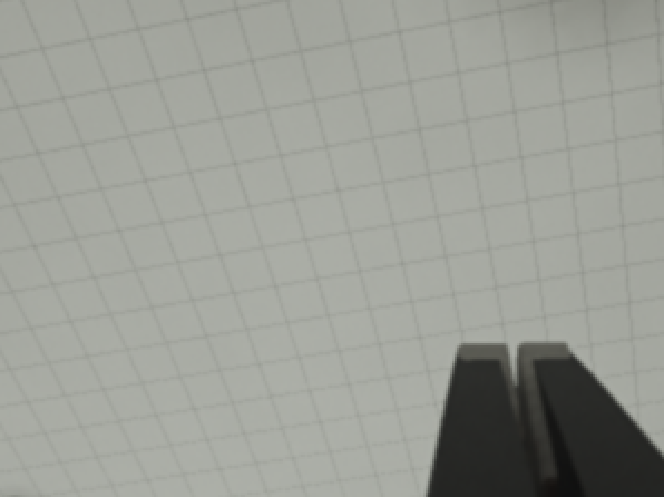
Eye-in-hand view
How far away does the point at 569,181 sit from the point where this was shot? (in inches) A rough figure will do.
About 7in
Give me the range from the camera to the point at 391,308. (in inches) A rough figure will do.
About 8in
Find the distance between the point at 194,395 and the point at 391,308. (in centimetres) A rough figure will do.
About 7cm
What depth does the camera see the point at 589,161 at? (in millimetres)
About 181mm
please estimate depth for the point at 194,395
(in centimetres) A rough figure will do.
About 23cm
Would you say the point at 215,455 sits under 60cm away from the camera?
Yep
